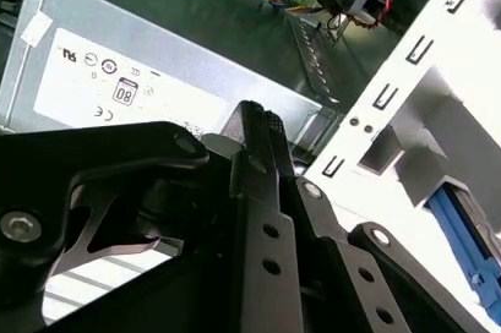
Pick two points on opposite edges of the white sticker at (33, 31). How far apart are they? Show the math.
Real span ≈ 1.5 cm
Endpoints: (26, 43), (45, 14)
Apparent span = √((45 − 26)² + (43 − 14)²) = 35 px
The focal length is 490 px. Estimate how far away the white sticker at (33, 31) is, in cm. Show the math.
Depth = focal length × real span / apparent span = 490 × 1.5 / 35 = 21.0 cm
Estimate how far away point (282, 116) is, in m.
0.216
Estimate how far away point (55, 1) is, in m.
0.193
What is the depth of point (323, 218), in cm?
11.2
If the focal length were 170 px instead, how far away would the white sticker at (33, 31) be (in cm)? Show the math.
Depth = focal length × real span / apparent span = 170 × 1.5 / 35 = 7.3 cm
